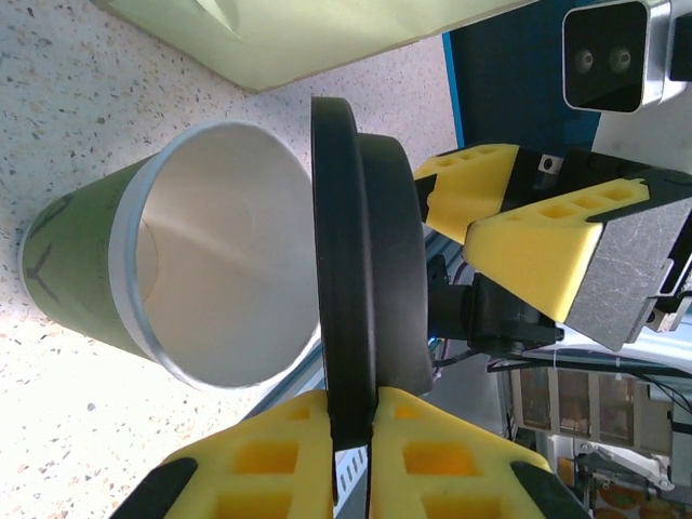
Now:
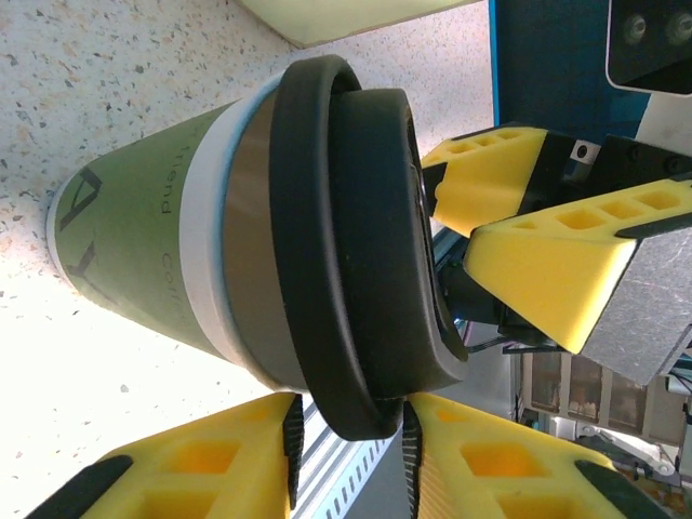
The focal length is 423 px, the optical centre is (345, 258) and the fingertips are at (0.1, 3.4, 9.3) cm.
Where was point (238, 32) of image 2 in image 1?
[193, 84]
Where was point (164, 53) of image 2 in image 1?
[124, 105]
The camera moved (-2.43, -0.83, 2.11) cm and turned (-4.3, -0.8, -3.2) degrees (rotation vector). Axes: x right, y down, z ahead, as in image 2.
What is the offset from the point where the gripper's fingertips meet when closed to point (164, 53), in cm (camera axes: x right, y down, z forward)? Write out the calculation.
Match in image 1: (124, 105)
Lens distortion: small, but the point shifts too little to triangulate reliably
Depth: about 18.6 cm
Right of the camera: about -8.1 cm
Down from the camera: about -9.2 cm
From the fingertips = (right, down, depth) - fingertips = (-8.1, -9.2, 18.6) - (0.1, 3.4, 9.3) = (-8.2, -12.6, 9.3) cm
Would closing now pinch that exact spot? no
